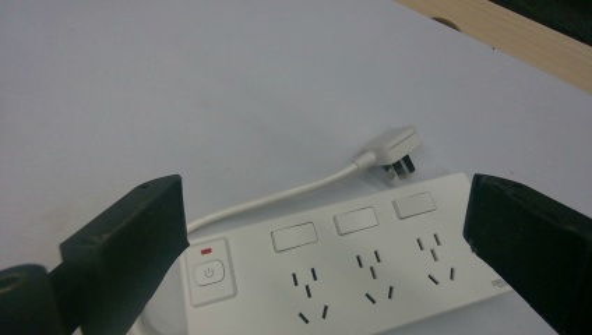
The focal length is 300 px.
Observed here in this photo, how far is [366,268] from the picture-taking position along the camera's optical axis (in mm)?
197

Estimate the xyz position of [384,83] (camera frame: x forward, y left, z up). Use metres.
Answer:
(0.282, -0.083, 0.078)

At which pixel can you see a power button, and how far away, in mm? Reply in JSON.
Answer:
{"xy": [208, 274], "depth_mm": 191}

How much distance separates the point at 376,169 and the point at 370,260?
8.0cm

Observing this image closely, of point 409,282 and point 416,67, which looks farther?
point 416,67

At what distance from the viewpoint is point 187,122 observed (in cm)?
26.1

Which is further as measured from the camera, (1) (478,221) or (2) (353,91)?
(2) (353,91)

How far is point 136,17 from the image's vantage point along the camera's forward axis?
0.30 m

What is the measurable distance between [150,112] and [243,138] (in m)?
0.09

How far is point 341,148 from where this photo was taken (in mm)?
256

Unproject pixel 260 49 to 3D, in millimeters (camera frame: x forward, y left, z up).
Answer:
(293, 34, 113)

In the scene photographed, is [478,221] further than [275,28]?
No

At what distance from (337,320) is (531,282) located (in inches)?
5.31

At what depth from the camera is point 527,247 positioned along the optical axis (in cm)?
7.3

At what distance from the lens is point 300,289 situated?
0.628 ft

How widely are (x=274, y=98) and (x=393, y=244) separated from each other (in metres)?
0.16

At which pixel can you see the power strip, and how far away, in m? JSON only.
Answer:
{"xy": [349, 267], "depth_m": 0.197}

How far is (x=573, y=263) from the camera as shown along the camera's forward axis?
0.06 m

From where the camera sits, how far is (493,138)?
0.26m
